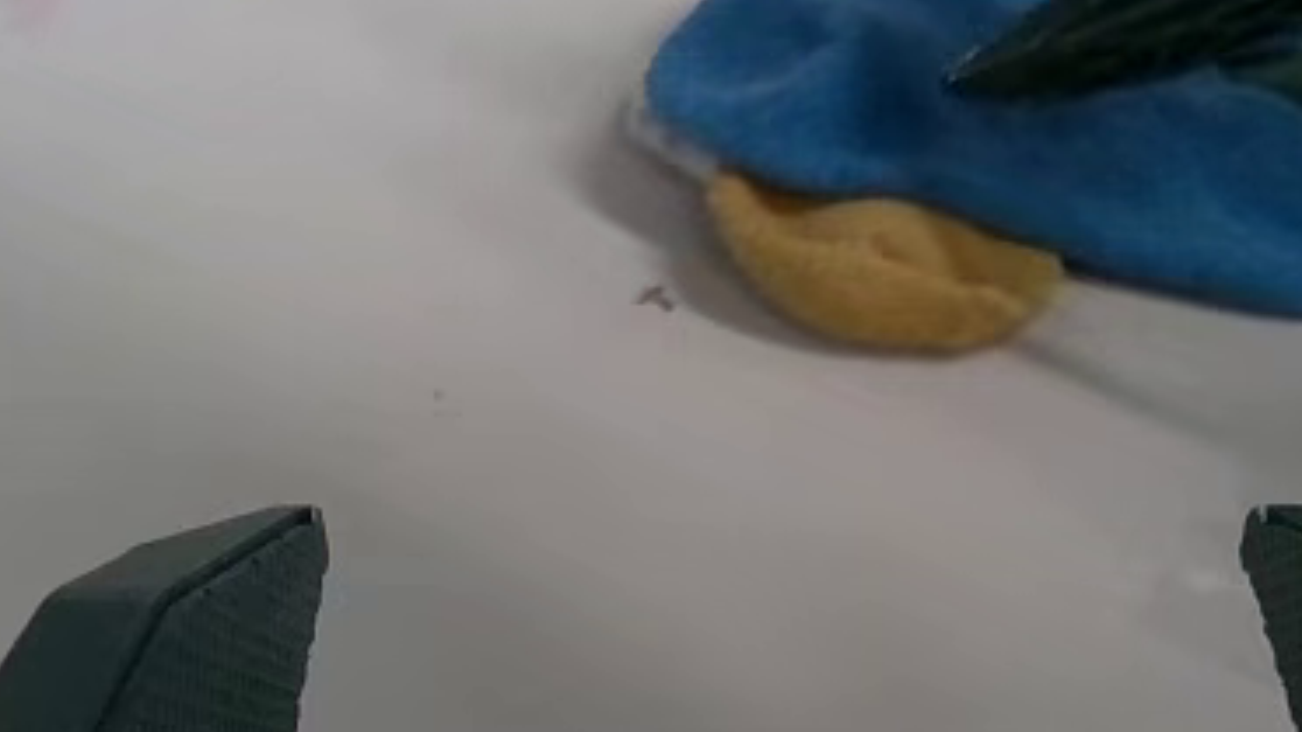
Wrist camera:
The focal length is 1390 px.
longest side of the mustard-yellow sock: 64mm.
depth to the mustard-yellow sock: 252mm.
